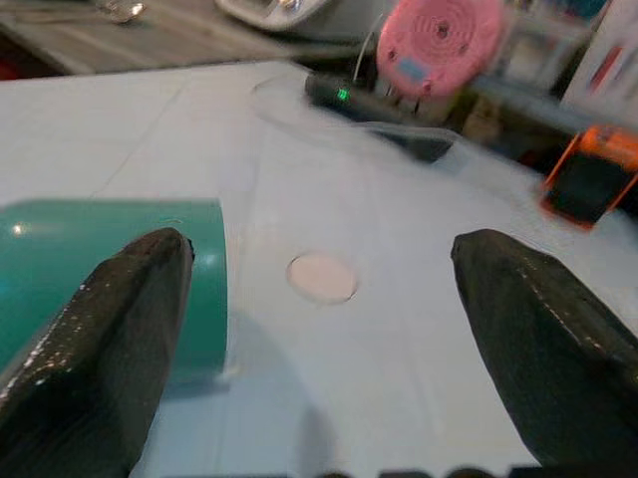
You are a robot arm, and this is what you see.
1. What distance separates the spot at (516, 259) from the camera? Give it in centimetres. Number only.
7.6
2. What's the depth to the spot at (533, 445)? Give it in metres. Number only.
0.071
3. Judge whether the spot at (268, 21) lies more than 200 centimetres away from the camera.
No
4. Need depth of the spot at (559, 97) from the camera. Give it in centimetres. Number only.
49.1
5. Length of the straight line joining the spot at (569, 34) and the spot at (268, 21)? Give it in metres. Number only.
0.543
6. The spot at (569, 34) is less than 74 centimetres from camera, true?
Yes
